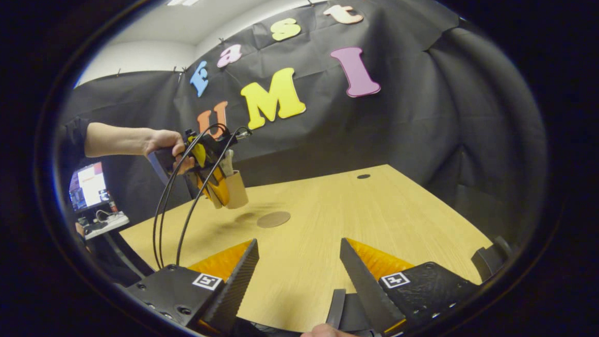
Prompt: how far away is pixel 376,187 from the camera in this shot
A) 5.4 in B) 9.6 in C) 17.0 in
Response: C

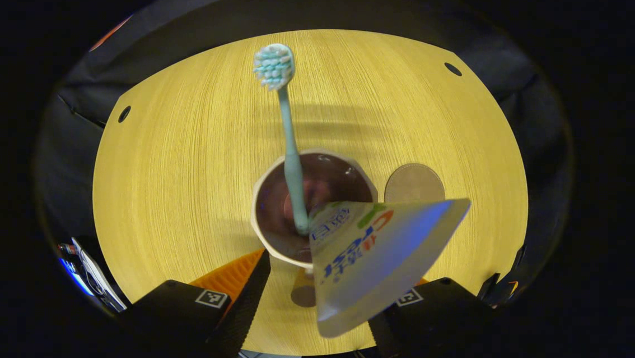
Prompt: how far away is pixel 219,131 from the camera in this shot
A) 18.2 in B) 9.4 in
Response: B

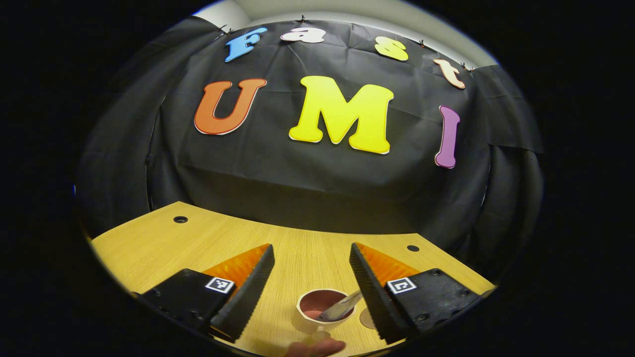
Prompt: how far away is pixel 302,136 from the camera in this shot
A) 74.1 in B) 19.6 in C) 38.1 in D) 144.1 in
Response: B

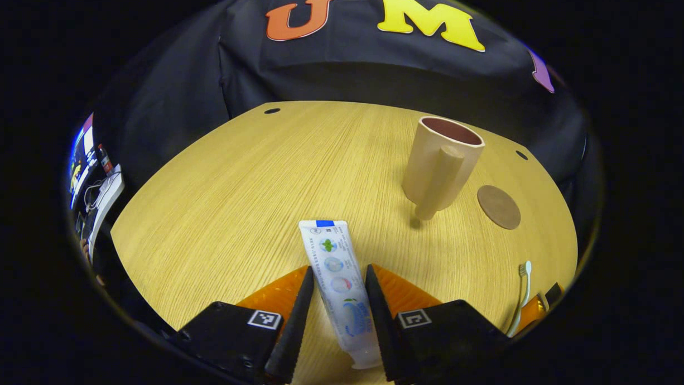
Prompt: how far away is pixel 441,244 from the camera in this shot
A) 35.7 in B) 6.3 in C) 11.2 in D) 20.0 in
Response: B

